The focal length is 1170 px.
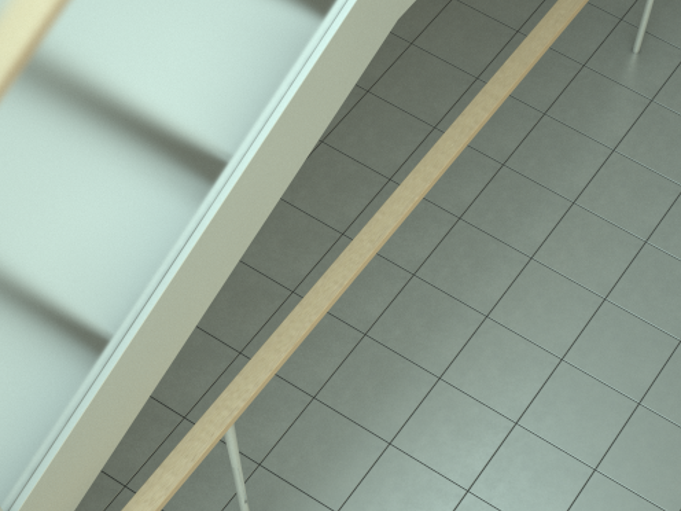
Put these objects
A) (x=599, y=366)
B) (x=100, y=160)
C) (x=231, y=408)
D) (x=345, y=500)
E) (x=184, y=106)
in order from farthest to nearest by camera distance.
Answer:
(x=599, y=366) > (x=345, y=500) > (x=231, y=408) > (x=184, y=106) > (x=100, y=160)

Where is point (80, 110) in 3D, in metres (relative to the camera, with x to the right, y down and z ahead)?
(-0.46, -0.25, 2.25)

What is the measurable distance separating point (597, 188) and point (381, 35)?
1815 mm

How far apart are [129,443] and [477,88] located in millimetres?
2076

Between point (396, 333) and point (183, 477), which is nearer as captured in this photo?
point (183, 477)

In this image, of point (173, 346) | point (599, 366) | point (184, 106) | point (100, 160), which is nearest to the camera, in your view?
point (100, 160)

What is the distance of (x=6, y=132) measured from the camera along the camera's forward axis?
2097mm

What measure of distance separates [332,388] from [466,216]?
0.92 meters

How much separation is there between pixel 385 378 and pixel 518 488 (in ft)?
2.06

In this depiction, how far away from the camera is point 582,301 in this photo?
4.38 metres

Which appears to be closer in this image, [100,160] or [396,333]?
[100,160]

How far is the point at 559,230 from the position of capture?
4.58 metres

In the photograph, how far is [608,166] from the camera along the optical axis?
4765mm

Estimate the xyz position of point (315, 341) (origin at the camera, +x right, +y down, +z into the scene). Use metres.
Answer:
(-0.09, 0.31, 4.28)

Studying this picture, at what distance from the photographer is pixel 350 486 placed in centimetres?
392

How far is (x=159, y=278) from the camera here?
9.07 feet

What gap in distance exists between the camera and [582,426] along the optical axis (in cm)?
406

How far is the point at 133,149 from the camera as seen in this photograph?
2447 mm

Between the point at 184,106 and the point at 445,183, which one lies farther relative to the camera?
the point at 445,183

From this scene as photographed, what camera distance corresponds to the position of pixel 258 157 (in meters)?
2.88

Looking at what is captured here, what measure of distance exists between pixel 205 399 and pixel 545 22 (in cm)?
169

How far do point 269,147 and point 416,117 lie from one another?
2.09m

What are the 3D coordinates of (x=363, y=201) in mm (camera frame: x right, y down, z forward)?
(90, -195, 4659)
